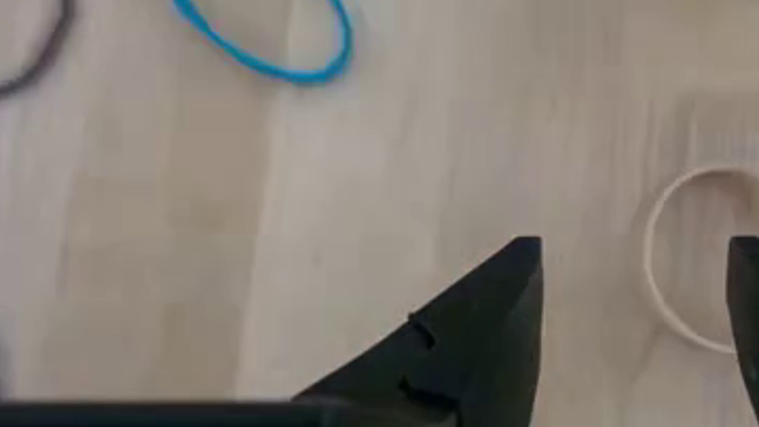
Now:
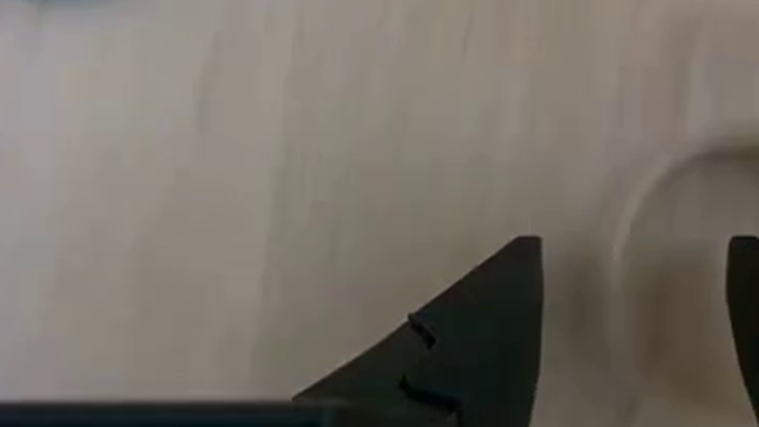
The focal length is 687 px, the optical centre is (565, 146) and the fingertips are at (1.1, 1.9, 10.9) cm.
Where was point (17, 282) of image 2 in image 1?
[288, 276]
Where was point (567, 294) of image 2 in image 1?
[614, 272]
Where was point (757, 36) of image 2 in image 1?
[730, 104]
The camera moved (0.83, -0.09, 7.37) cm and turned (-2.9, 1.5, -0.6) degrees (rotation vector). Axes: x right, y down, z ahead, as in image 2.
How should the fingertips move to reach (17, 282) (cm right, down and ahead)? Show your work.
Match in image 1: (288, 276)
Lens distortion: small
Corrected for the turn = (288, 276) rotated by (2.9, -1.5, 0.6) degrees = (268, 239)
Shift in x = 268 - 17 = 251 px
Pixels from centre = 268 - 565 = -297 px
Depth = (focal length · move right - pixels from centre · move ahead) / shift = (687 · 0.83 - (-297) · 7.37) / 251 = (570.21 - (-2188.89)) / 251 = 2759.1 / 251 = 11.0 cm
Right of the camera = (x - centre x) · depth / focal length = (17 - 565) · 11.0 / 687 = -8.8 cm
Down from the camera = (y - centre y) · depth / focal length = (282 - 146) · 11.0 / 687 = 2.2 cm
From the fingertips = (right, down, depth) - fingertips = (-8.8, 2.2, 11.0) - (1.1, 1.9, 10.9) = (-9.9, 0.3, 0.1) cm
Between the fingers? no
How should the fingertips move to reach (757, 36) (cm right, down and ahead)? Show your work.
Match in image 1: (730, 104)
Lens distortion: small
Corrected for the turn = (730, 104) rotated by (2.9, -1.5, 0.6) degrees = (712, 71)
Shift in x = 712 - 757 = -45 px
Pixels from centre = 712 - 565 = 147 px
Depth = (focal length · move right - pixels from centre · move ahead) / shift = (687 · 0.83 - 147 · 7.37) / (-45) = (570.21 - 1083.39) / (-45) = -513.18 / (-45) = 11.4 cm
Right of the camera = (x - centre x) · depth / focal length = (757 - 565) · 11.4 / 687 = 3.2 cm
Down from the camera = (y - centre y) · depth / focal length = (36 - 146) · 11.4 / 687 = -1.8 cm
From the fingertips = (right, down, depth) - fingertips = (3.2, -1.8, 11.4) - (1.1, 1.9, 10.9) = (2.1, -3.7, 0.5) cm
Between the fingers? no
